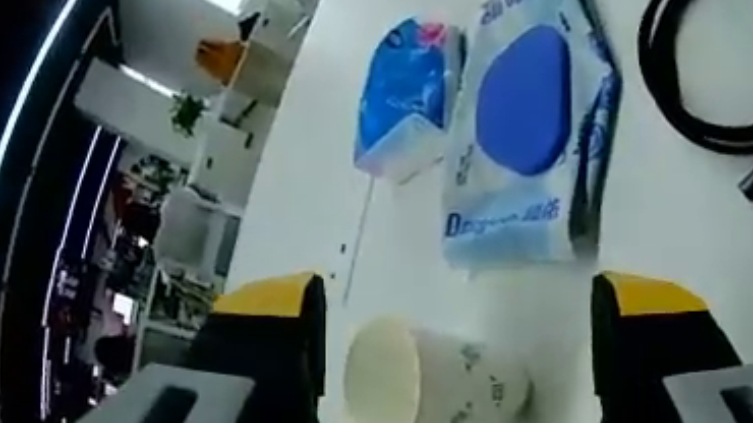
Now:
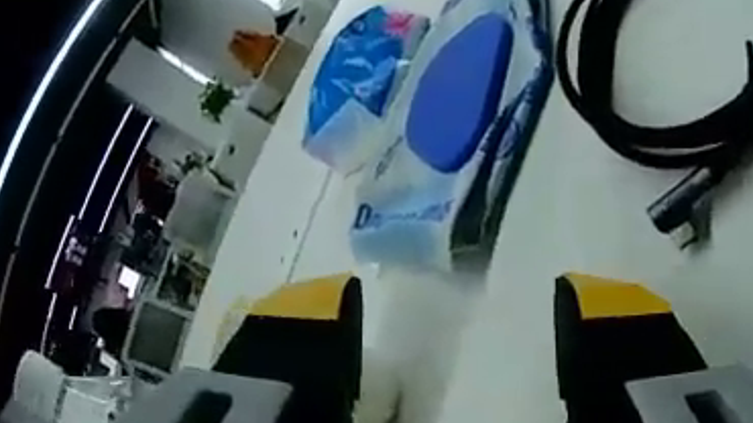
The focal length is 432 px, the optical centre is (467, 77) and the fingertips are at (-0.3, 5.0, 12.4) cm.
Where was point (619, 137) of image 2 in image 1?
[699, 133]
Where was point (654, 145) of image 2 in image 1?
[732, 139]
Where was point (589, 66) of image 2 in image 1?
[659, 72]
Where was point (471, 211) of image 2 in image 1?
[577, 208]
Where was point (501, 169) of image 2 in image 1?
[594, 169]
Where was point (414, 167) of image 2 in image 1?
[493, 174]
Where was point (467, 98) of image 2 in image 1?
[540, 106]
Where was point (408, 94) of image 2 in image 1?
[468, 104]
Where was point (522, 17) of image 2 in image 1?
[579, 30]
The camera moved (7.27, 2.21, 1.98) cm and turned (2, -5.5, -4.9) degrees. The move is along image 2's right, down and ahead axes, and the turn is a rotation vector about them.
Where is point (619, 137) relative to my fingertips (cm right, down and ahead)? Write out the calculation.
In image 1: (699, 133)
Lens distortion: too large to triangulate
Depth by eye ≈ 15.3 cm
Right of the camera ≈ 5.7 cm
Down from the camera ≈ 2.2 cm
From the fingertips = (right, down, depth) - fingertips = (5.7, 2.2, 15.3) - (-0.3, 5.0, 12.4) = (6.0, -2.8, 2.9) cm
Is that point where the fingertips would close? no
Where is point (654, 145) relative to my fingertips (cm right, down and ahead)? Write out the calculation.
In image 1: (732, 139)
Lens distortion: too large to triangulate
Depth by eye ≈ 13.6 cm
Right of the camera ≈ 6.4 cm
Down from the camera ≈ 2.3 cm
From the fingertips = (right, down, depth) - fingertips = (6.4, 2.3, 13.6) - (-0.3, 5.0, 12.4) = (6.7, -2.7, 1.2) cm
Is that point where the fingertips would close? no
